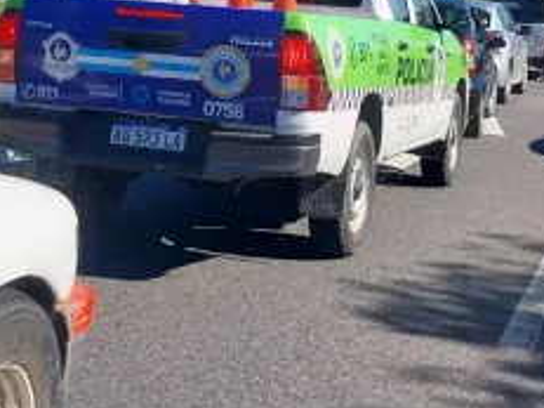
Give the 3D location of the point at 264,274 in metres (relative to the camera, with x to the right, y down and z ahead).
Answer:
(-0.04, 0.41, 8.46)

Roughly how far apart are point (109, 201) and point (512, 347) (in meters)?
3.19

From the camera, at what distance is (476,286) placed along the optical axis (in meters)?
8.54

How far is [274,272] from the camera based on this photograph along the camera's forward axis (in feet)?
28.0

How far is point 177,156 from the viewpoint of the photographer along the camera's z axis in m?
8.02

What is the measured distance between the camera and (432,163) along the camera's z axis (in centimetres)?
1250

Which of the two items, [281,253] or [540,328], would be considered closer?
[540,328]

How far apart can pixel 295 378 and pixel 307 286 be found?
183 centimetres

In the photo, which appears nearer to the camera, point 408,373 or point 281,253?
point 408,373

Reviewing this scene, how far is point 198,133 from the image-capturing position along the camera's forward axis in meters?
7.99

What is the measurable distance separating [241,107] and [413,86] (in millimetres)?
2808

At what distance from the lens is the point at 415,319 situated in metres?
7.63

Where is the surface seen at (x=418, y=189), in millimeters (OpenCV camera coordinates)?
(1231, -121, 12310)

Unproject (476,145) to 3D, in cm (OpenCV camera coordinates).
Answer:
(229, -66, 1632)

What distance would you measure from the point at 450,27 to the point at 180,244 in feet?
13.4

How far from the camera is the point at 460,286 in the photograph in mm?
8511

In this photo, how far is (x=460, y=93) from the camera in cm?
1272

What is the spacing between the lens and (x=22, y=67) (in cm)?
822

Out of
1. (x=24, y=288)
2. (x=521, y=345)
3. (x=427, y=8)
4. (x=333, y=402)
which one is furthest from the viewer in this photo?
(x=427, y=8)

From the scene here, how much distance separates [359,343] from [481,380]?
0.73 metres

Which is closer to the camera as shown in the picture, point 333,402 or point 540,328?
point 333,402

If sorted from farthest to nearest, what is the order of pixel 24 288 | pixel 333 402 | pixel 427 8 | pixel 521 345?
pixel 427 8, pixel 521 345, pixel 333 402, pixel 24 288

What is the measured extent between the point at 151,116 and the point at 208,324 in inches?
54.8
